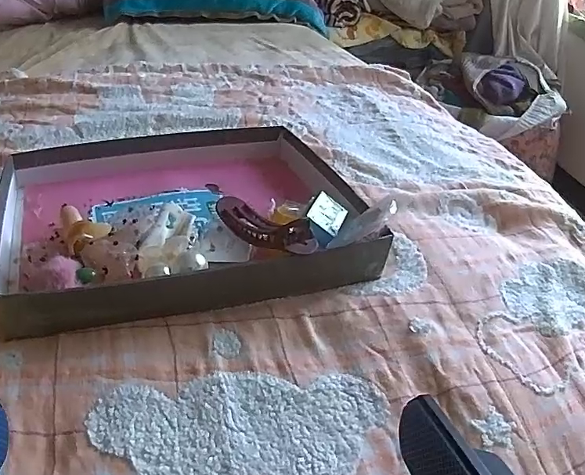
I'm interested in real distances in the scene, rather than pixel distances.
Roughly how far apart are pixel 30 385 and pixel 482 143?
683 millimetres

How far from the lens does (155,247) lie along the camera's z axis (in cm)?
33.5

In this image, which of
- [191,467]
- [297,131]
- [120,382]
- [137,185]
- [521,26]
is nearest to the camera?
[191,467]

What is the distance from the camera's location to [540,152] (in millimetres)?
1511

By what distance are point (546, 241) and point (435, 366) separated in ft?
0.873

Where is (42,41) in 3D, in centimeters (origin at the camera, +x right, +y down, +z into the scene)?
(-58.8, -50.0, 100.1)

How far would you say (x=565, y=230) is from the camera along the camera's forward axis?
52.7 cm

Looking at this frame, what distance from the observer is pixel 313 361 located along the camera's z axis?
0.322 m

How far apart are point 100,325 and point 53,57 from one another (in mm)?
772

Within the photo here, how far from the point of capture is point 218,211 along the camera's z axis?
1.309ft

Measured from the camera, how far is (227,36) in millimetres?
1100

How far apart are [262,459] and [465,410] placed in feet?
0.469

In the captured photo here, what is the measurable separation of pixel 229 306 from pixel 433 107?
0.668 m

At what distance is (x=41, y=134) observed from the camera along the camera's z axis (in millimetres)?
524

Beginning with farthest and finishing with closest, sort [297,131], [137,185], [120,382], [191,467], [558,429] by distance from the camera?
1. [297,131]
2. [137,185]
3. [558,429]
4. [120,382]
5. [191,467]

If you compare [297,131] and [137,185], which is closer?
[137,185]

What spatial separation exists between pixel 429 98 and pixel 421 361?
0.666 meters

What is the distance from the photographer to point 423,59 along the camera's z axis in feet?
5.915

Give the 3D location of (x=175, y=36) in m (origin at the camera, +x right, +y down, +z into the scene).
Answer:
(-0.261, -0.487, 1.062)

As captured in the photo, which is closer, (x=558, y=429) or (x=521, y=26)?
(x=558, y=429)

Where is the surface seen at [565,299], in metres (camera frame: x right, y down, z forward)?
(0.274, 0.055, 0.422)

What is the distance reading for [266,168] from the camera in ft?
1.716

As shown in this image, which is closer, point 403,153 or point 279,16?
point 403,153
